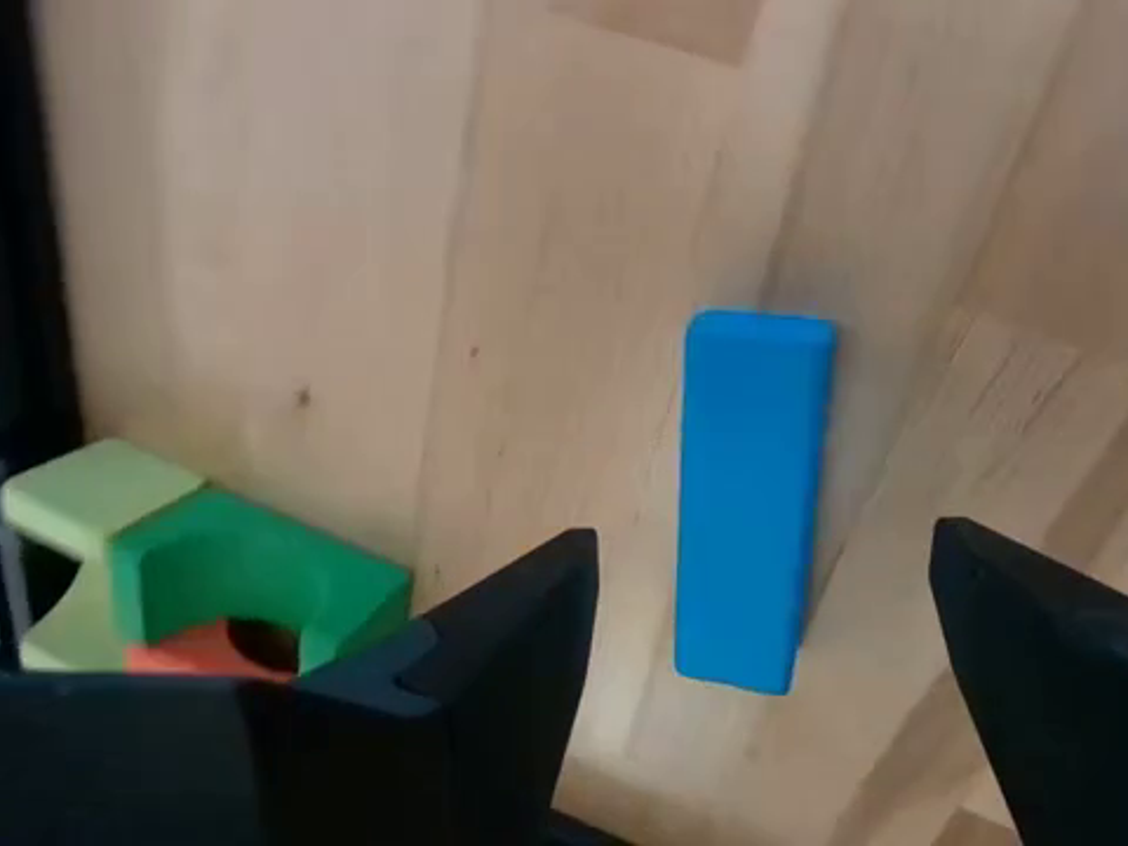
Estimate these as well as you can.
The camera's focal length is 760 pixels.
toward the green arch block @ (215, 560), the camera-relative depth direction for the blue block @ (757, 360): farther
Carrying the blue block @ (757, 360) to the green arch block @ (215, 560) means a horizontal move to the left in the frame.
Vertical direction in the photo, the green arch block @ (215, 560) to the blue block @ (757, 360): up.
